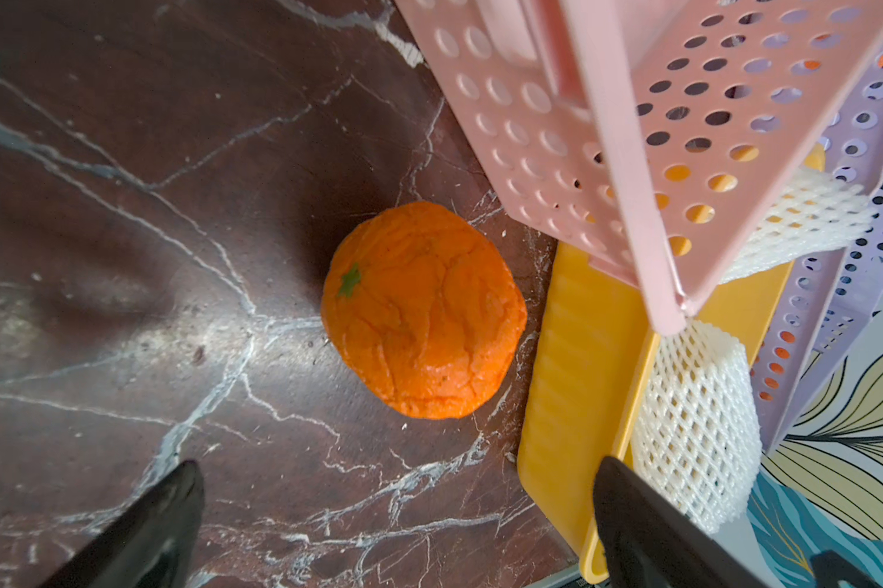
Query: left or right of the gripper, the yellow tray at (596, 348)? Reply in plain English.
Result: For the yellow tray, it's right.
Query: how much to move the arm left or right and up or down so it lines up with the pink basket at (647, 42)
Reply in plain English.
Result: Go 12.8 cm right and 8.6 cm up.
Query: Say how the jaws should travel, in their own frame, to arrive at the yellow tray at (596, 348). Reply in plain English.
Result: It's 9.7 cm right, 3.9 cm down and 8.9 cm forward in the gripper's frame.
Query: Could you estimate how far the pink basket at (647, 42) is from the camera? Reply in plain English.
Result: 20.1 cm, roughly.
